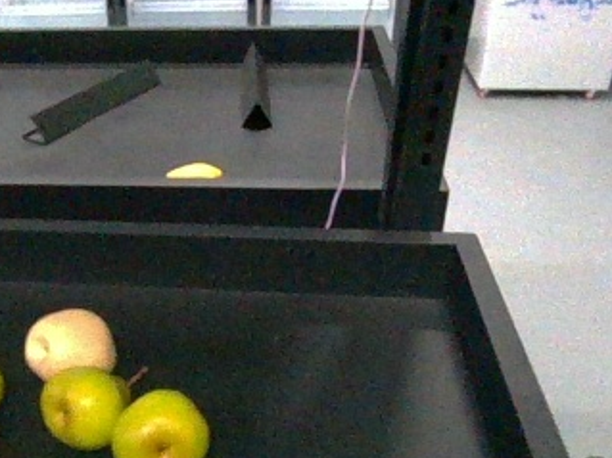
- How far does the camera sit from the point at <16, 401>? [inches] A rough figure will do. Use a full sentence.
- The z-distance from the camera to the point at <16, 401> is 26 inches.
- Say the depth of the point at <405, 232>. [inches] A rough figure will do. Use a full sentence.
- The camera sees the point at <405, 232> at a depth of 34 inches.
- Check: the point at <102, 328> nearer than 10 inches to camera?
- no
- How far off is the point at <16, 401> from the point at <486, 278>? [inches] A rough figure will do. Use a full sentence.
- The actual distance between the point at <486, 278> and the point at <16, 401> is close to 19 inches.
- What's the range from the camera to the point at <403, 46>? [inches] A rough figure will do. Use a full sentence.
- The camera depth at the point at <403, 46> is 31 inches.
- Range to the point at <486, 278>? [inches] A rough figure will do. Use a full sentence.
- The photo places the point at <486, 278> at a depth of 32 inches.
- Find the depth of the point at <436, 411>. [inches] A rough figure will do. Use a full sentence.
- In camera coordinates, the point at <436, 411> has a depth of 28 inches.
